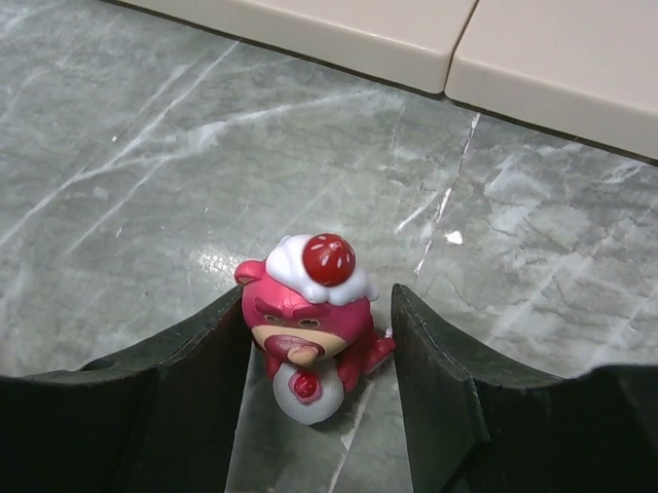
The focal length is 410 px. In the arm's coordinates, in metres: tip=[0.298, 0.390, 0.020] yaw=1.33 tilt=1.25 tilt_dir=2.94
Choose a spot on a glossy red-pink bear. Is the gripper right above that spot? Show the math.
Glossy red-pink bear: at (306, 295)
Where the gripper would land: (322, 294)
Gap right in the image: about 0.004 m
Gap up in the image: about -0.012 m
Image right, in the arm's axes = (cos(yaw), sin(yaw)) = (cos(1.33), sin(1.33)) = (0.238, 0.971)
Image up, in the arm's axes = (-sin(yaw), cos(yaw)) = (-0.971, 0.238)
Move = gap right * image right + gap up * image up = 0.004 * (0.238, 0.971) + (-0.012) * (-0.971, 0.238) = (0.013, 0.001) m
New position = tip + move = (0.298, 0.390) + (0.013, 0.001) = (0.311, 0.391) m
Distance to move = sqrt(0.013^2 + 0.001^2) = 0.013 m
Lined up (within 0.02 m)? 0.013 < 0.02, so yes
